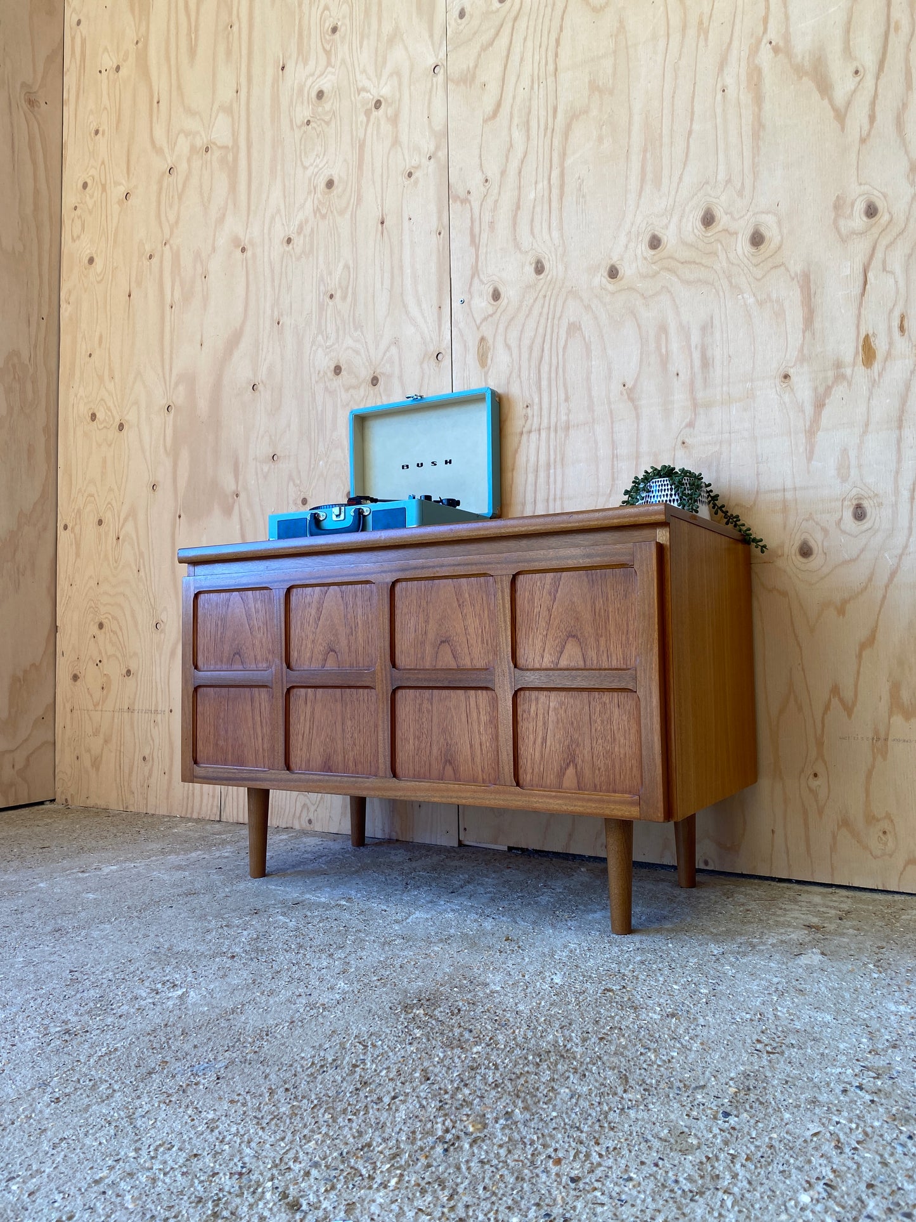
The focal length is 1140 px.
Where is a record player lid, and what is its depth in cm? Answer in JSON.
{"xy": [429, 450], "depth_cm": 272.8}
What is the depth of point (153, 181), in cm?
331.1
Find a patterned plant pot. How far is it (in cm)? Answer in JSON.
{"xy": [670, 496], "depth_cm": 223.0}
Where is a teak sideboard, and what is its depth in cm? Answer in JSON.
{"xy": [482, 671], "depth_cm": 204.1}
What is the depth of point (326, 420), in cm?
293.1
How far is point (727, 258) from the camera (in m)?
2.38
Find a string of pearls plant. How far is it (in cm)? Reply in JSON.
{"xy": [685, 496], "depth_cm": 222.6}
